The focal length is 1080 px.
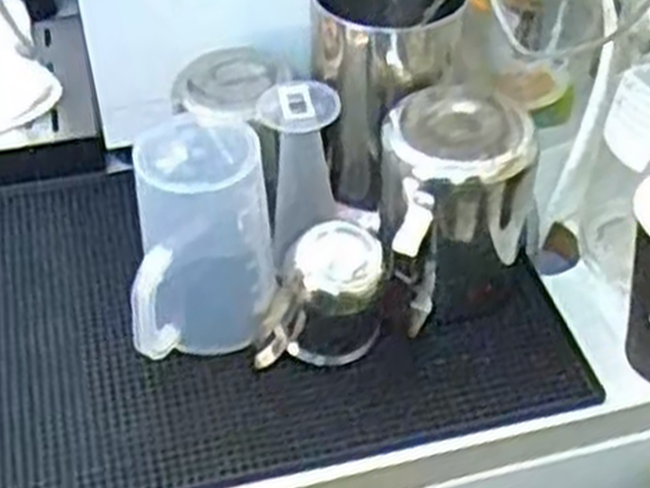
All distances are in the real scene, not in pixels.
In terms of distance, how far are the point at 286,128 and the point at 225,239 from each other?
110 mm

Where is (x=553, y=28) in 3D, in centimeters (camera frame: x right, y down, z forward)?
(16.7, -15.7, 78.0)

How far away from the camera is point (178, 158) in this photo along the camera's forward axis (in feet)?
2.236

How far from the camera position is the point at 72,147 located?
830 millimetres

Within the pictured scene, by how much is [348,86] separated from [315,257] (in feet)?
0.464

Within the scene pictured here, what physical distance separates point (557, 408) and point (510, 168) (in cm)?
15.7

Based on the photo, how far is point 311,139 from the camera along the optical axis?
2.225ft

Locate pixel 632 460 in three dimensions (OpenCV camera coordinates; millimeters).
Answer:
(202, 142, 712)

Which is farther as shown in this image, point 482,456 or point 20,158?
point 20,158

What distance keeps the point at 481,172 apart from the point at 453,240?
62 millimetres

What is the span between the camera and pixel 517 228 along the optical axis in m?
0.717

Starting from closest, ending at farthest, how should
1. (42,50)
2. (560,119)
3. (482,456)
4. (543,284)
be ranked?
1. (482,456)
2. (543,284)
3. (560,119)
4. (42,50)

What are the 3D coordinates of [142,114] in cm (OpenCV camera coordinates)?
(-13.7, -9.7, 80.7)

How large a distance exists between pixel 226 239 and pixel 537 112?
0.274 m

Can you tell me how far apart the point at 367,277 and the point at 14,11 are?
469mm

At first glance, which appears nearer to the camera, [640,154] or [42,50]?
[640,154]

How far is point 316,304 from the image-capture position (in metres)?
0.656

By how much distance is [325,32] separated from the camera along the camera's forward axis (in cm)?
72.7

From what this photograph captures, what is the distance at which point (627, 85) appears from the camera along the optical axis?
2.198ft

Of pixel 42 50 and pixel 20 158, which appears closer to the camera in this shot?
pixel 20 158

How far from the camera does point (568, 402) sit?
2.254ft

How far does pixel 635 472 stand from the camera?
28.45 inches

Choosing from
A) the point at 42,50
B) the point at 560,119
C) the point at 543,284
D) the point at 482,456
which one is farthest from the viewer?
the point at 42,50
